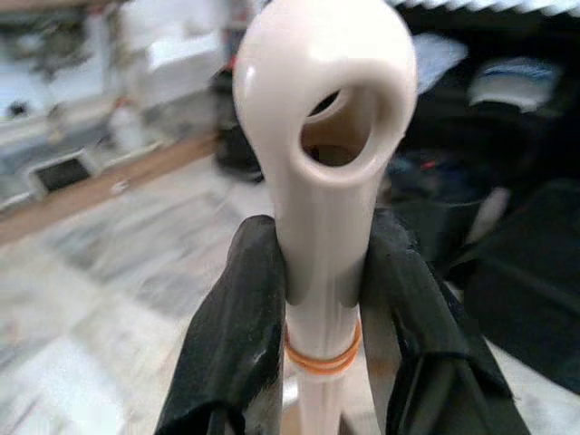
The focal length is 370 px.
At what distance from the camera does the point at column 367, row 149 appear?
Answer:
0.064 metres
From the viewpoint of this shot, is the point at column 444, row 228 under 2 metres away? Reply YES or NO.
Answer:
YES
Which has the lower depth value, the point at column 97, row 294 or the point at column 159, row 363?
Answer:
the point at column 159, row 363
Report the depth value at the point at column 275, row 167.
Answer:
0.070 metres
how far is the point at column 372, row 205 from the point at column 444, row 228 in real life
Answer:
0.959 metres
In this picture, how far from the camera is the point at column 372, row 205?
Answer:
0.074 metres
